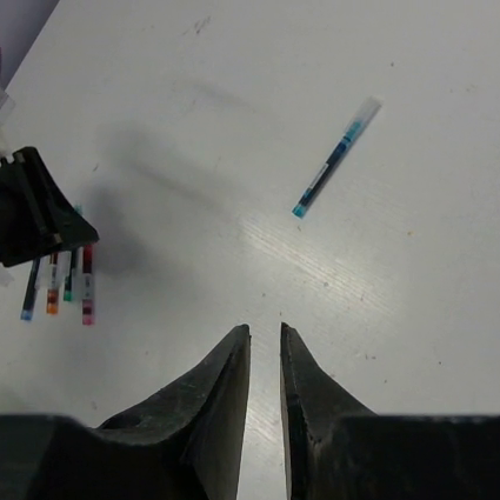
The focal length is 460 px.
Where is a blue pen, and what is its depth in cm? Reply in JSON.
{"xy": [360, 120], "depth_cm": 46.9}
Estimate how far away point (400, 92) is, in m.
0.463
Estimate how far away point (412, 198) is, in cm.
43.8
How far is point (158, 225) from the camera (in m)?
0.521
